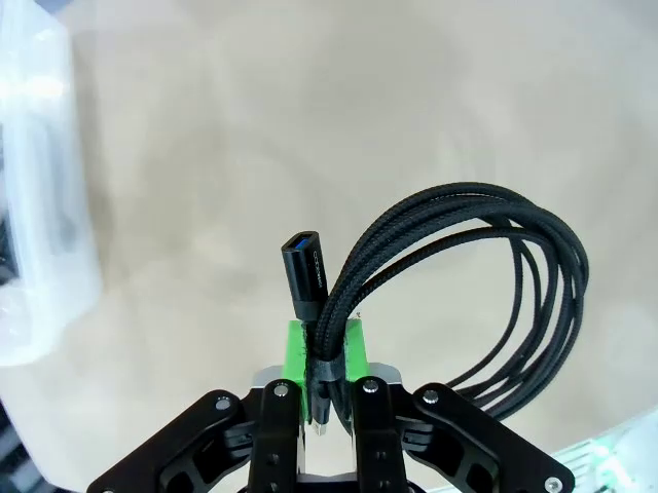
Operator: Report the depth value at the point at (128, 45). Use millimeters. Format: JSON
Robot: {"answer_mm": 277}
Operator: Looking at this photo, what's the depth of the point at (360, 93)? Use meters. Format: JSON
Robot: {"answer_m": 0.281}
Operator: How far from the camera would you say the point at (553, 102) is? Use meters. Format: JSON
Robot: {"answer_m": 0.274}
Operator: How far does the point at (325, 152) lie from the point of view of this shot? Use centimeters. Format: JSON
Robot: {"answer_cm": 29.0}
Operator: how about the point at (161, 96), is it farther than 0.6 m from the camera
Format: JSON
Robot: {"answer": false}
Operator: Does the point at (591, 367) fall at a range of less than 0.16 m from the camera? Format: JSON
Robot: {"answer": false}
